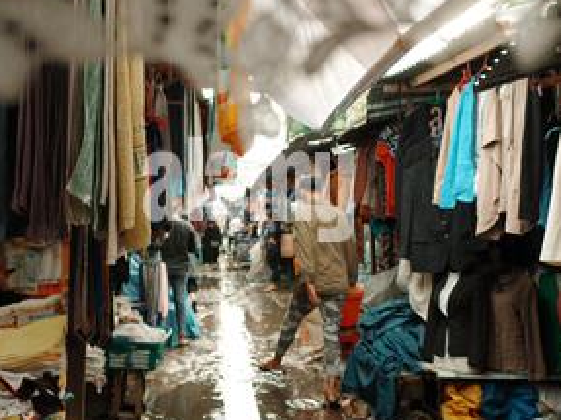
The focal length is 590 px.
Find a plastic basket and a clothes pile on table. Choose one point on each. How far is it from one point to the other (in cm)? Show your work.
Plastic basket: pixel (135, 354), depth ≈ 437.1 cm
Clothes pile on table: pixel (384, 354), depth ≈ 450.0 cm
Difference across the image ≈ 188.3 cm
Depth difference = 450.0 - 437.1 = 12.9 cm
Distance = √(difference across the image² + depth difference²) = √(188.3² + 12.9²) = 188.7 cm
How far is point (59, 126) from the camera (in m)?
2.204
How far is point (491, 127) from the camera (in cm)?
336.9
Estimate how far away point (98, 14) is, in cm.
198.7
